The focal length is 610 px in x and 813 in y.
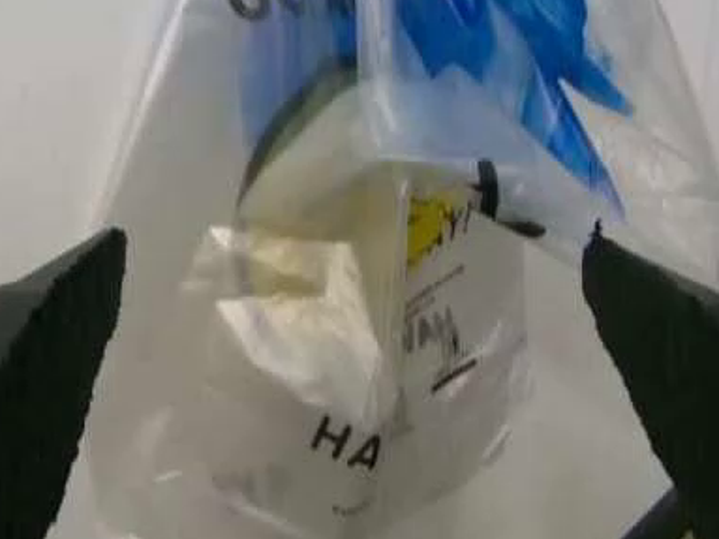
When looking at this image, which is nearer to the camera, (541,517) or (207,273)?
(207,273)

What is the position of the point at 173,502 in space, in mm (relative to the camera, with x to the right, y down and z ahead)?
(-82, 77, 262)

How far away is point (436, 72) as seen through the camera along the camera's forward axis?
0.792 ft

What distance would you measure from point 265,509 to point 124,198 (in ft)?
0.386

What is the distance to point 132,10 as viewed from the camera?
0.779ft

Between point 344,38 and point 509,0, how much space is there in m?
0.067

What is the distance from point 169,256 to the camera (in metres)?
0.250

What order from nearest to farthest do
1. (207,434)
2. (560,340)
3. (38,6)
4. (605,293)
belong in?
(605,293)
(38,6)
(207,434)
(560,340)

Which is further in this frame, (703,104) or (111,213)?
(703,104)

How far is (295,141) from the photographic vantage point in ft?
0.805

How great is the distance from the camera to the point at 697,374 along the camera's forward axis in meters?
0.097

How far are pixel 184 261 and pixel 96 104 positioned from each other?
0.196 ft

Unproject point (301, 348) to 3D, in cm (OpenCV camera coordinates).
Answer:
(-2.5, 2.4, 25.1)

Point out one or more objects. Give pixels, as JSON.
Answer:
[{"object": "bag", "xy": [361, 254]}]

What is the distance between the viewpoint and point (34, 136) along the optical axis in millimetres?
222

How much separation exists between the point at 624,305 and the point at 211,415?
0.605 ft

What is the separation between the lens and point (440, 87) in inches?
9.25

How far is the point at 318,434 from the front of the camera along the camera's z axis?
25.6 centimetres
